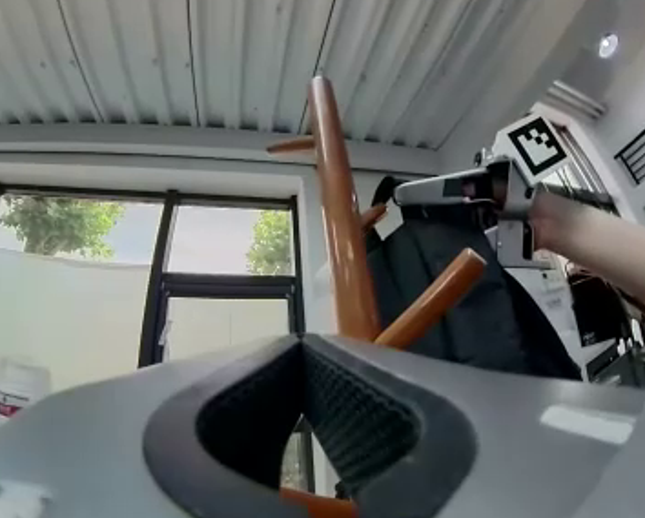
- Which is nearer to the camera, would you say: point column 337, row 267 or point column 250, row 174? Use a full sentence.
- Between point column 337, row 267 and point column 250, row 174, the one more in the foreground is point column 337, row 267.
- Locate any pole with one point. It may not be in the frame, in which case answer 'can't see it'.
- column 343, row 232
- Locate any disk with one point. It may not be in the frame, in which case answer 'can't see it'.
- can't see it
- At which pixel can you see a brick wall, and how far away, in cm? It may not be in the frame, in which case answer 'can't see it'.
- can't see it
